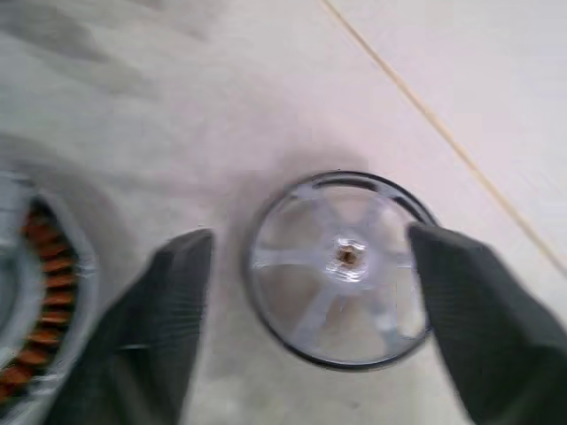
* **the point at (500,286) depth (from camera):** 7 centimetres
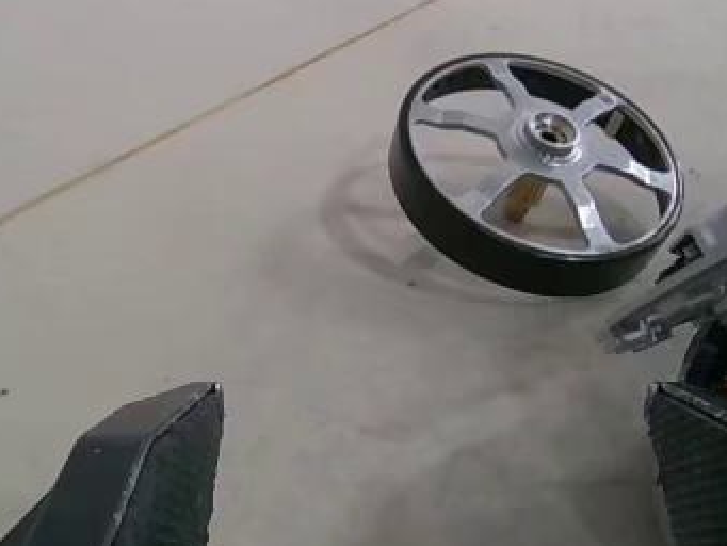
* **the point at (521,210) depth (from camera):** 23 centimetres
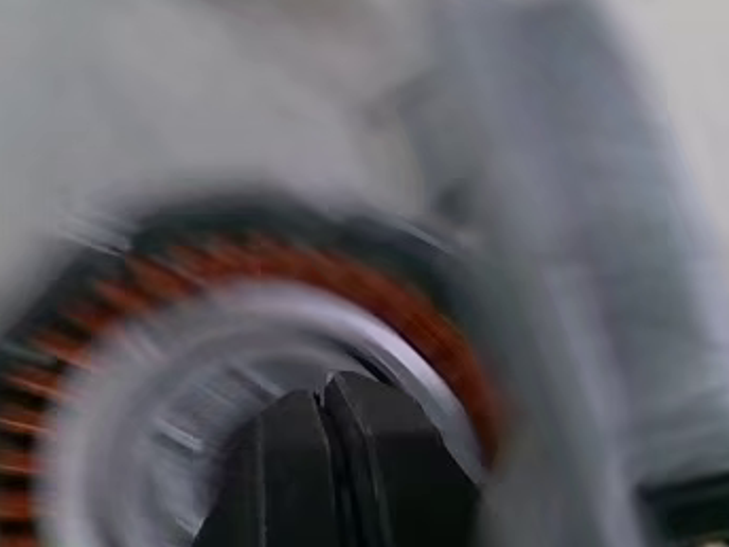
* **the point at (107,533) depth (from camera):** 10 centimetres
